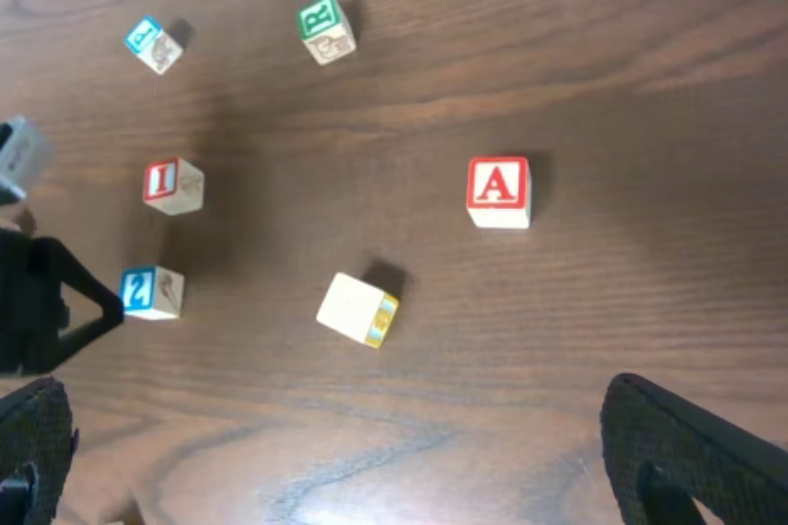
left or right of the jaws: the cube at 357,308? right
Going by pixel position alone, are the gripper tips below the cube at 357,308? yes
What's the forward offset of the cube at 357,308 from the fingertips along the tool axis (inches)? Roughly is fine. 7 inches
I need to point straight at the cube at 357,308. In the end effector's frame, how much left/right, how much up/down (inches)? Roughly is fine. right by 1 inch / down by 4 inches
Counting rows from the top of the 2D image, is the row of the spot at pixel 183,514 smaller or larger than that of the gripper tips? larger
